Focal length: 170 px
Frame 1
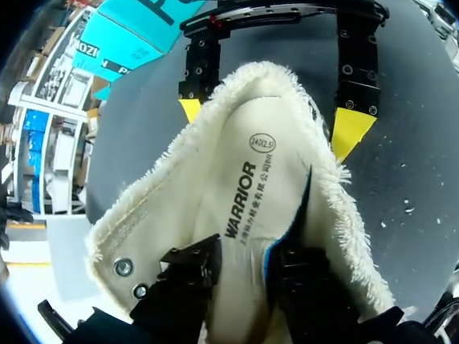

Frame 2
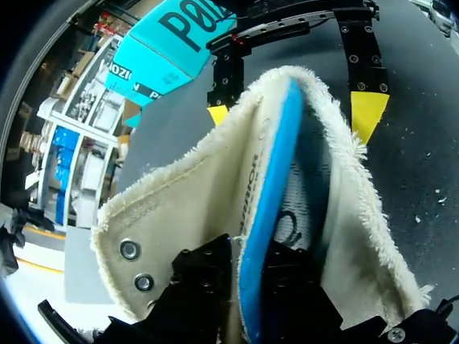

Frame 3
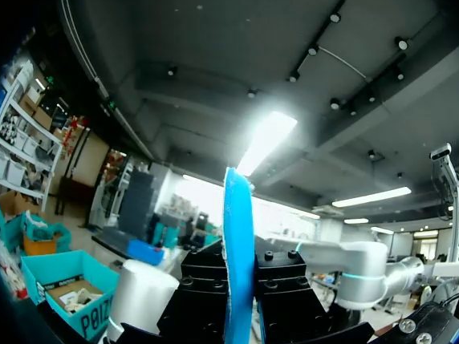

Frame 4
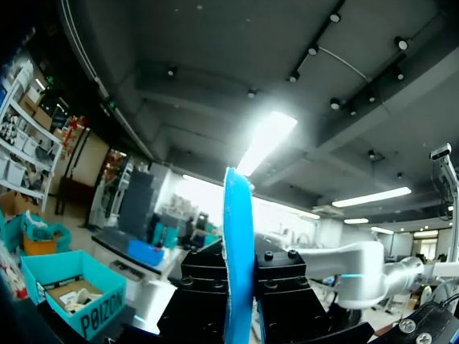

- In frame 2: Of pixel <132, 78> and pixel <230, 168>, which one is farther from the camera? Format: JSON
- {"result": "pixel <132, 78>"}
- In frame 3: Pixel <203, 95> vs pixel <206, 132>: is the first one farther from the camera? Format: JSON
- {"result": false}
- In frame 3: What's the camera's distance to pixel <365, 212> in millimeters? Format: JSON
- {"result_mm": 4062}
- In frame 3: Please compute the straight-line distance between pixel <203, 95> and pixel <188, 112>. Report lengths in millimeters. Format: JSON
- {"result_mm": 624}
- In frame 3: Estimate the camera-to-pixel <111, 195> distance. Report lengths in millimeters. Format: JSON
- {"result_mm": 3687}
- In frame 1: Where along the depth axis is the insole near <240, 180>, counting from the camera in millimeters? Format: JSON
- {"result_mm": 102}
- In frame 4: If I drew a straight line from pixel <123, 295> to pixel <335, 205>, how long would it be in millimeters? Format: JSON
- {"result_mm": 4599}
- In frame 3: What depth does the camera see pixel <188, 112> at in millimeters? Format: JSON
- {"result_mm": 3024}
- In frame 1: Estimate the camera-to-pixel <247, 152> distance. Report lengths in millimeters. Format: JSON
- {"result_mm": 102}
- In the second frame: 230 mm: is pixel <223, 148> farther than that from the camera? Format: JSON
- {"result": false}
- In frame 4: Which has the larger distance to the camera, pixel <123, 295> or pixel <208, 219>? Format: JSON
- {"result": "pixel <208, 219>"}
